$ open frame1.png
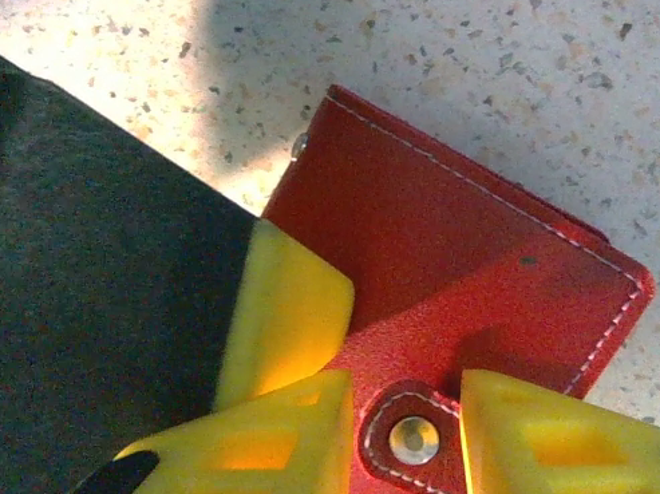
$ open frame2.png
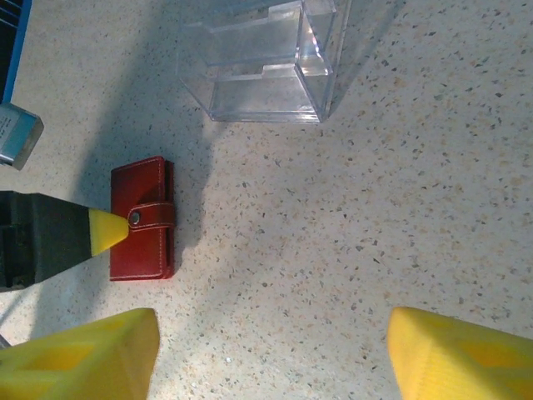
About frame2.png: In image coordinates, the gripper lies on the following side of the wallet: right.
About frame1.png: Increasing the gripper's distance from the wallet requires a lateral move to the left.
